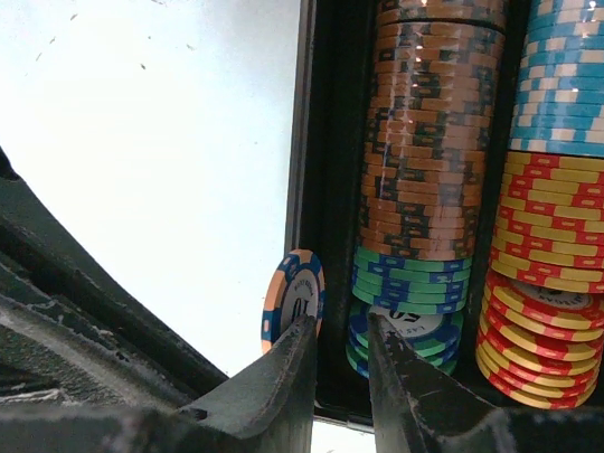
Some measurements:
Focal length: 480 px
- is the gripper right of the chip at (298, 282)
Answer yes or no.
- Yes
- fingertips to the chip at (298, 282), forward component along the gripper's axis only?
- 6 millimeters
